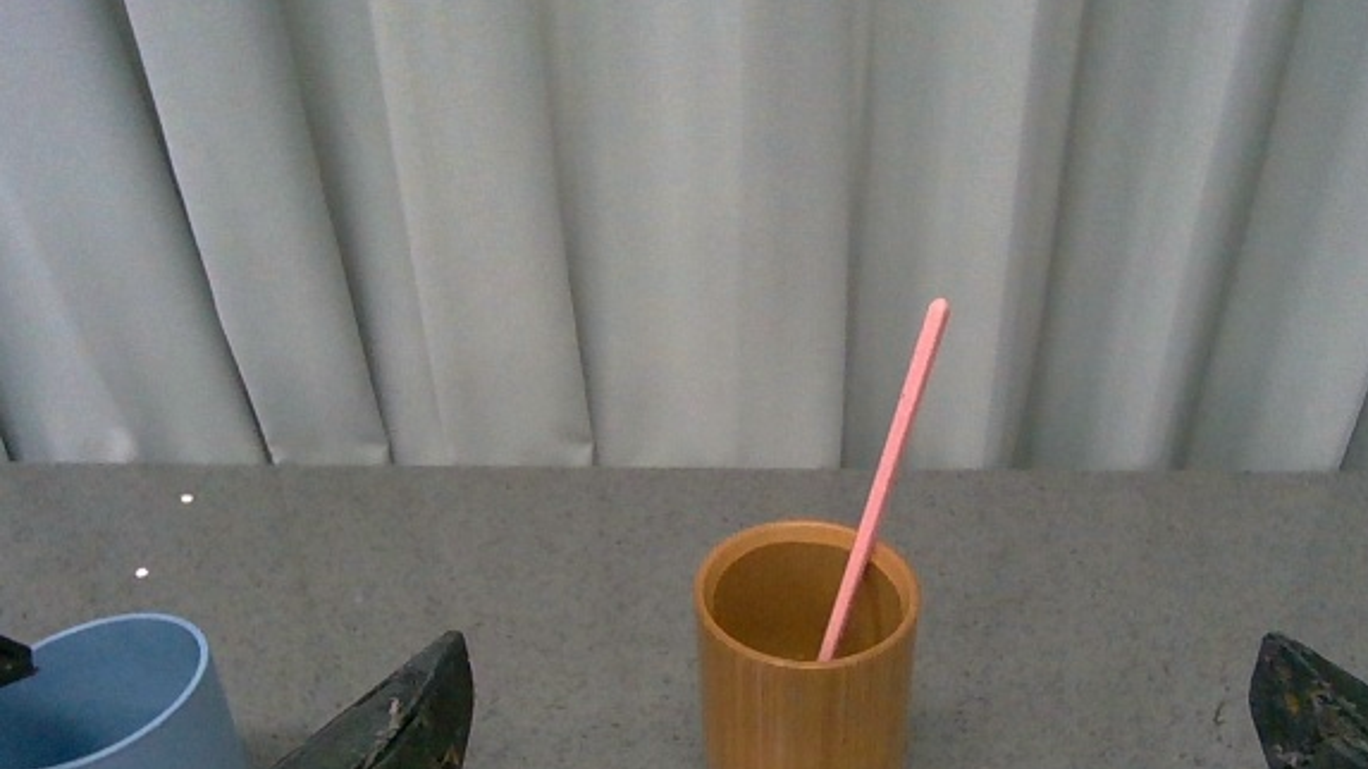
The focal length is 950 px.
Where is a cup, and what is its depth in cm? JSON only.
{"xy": [803, 731], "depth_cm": 32.9}
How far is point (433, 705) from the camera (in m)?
0.089
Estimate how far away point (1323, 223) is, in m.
0.600
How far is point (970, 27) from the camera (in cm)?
52.6
